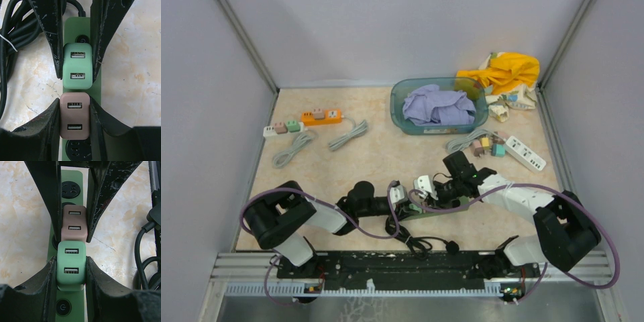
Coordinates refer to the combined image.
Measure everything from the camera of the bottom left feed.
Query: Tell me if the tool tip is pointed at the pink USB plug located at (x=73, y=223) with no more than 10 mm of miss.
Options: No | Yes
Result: No
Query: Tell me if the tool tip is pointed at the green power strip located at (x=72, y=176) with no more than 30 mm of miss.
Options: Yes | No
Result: Yes
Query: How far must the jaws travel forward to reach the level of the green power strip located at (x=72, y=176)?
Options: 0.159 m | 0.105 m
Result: 0.159 m
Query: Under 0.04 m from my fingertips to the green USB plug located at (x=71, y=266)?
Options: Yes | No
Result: Yes
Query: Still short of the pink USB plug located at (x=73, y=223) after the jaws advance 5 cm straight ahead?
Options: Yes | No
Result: No
